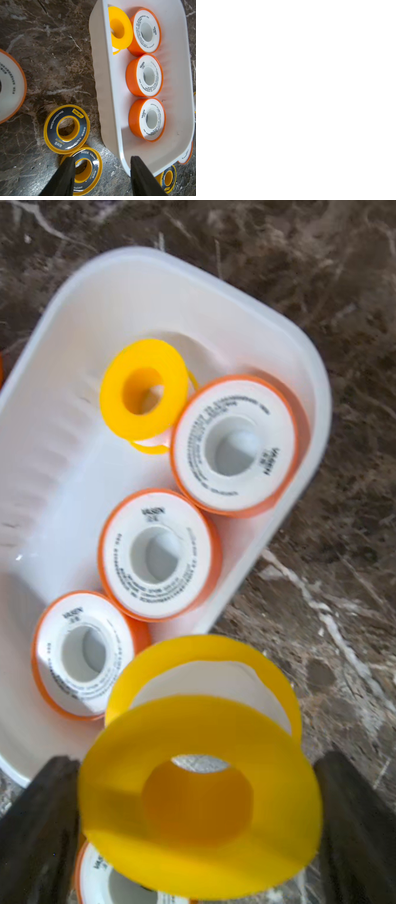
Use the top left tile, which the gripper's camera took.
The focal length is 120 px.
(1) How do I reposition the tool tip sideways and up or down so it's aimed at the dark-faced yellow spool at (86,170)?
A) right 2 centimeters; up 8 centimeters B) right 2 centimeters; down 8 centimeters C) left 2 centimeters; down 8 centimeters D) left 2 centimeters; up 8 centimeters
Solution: C)
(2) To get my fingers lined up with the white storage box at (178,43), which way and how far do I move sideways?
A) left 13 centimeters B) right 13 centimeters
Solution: B)
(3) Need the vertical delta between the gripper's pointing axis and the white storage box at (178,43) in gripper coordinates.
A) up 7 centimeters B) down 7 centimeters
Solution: A)
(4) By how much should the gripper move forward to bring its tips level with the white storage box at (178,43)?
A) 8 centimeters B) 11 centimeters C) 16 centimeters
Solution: C)
